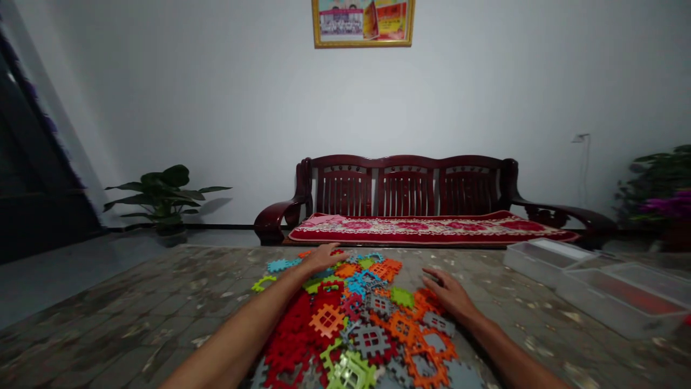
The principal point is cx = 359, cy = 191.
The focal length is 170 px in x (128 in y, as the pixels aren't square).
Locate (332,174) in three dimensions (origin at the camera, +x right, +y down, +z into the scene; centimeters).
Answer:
(-21.8, -19.1, 139.9)

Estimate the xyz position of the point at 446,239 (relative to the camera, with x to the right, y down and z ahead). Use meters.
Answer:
(0.465, 0.333, 0.901)

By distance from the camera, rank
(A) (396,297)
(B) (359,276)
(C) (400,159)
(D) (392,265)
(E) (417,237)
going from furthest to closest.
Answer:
(C) (400,159) > (E) (417,237) > (D) (392,265) > (B) (359,276) > (A) (396,297)

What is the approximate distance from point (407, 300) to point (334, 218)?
0.962 m

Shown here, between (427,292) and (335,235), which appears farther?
(335,235)

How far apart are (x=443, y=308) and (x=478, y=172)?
1.436m

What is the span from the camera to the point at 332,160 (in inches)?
53.58

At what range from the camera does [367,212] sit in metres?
1.377

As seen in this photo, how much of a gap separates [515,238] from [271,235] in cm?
131.6

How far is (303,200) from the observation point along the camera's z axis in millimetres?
1334

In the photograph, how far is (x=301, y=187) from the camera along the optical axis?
4.537 feet

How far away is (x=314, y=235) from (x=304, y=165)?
29.09 inches

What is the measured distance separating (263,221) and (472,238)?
43.71 inches

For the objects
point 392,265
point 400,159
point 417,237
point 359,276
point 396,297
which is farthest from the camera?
point 400,159

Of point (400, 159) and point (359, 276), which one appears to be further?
point (400, 159)

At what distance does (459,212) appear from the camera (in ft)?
4.663

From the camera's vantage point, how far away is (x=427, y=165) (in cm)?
139.6

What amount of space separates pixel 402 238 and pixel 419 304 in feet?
1.771

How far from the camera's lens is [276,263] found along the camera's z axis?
1.684ft

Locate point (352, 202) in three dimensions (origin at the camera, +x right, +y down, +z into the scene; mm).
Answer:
(-50, 114, 1371)

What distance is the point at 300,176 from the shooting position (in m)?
1.378

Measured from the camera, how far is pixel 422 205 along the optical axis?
1.409m

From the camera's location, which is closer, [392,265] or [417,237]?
[392,265]
